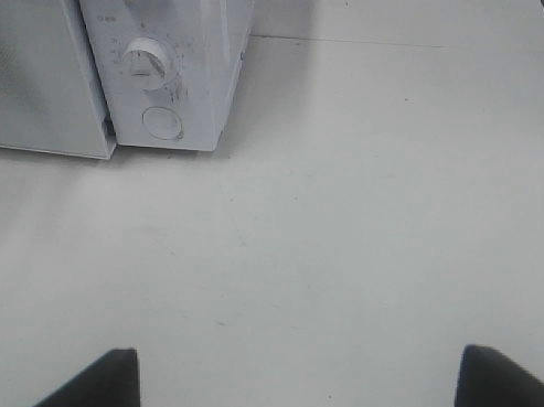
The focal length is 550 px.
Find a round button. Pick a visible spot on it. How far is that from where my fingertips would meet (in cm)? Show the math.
Where the fingertips would meet: at (299, 386), depth ≈ 12.0 cm
Round button: at (162, 121), depth ≈ 49.7 cm
Forward = object depth - fingertip depth = 49.7 - 12.0 = 37.7 cm
Right of the fingertips ≈ -12.2 cm
Down from the fingertips ≈ -14.0 cm
Straight-line distance = sqrt(forward^2 + right^2 + down^2) = sqrt(37.7^2 + (-12.2)^2 + (-14.0)^2) = 42.0 cm
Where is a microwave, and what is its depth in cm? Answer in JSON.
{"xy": [80, 77], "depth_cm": 47.0}
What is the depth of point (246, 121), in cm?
57.9
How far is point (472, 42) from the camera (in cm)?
70.1
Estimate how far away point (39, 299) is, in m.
0.43
